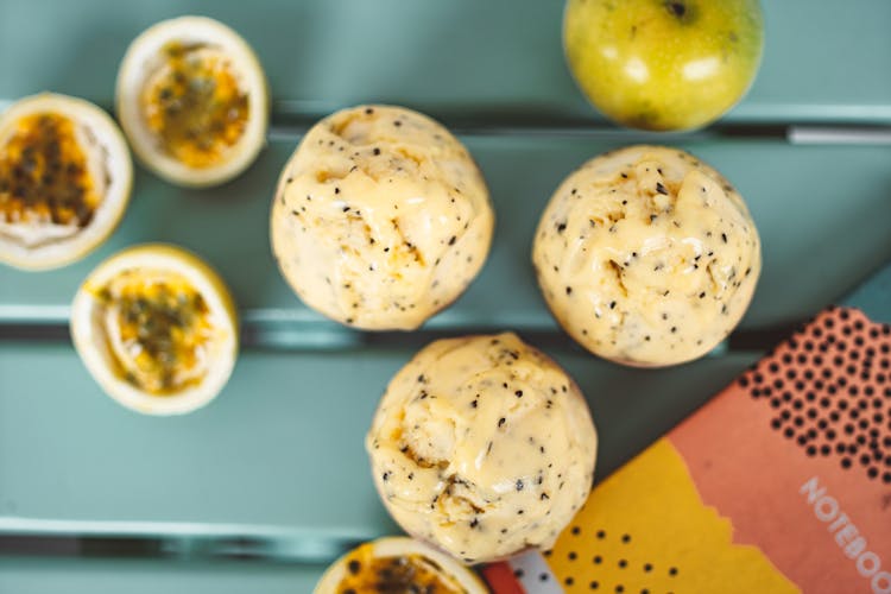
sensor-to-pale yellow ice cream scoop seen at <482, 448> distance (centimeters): 34.7
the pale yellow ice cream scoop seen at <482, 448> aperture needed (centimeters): 6.3
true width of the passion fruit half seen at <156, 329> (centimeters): 5.1
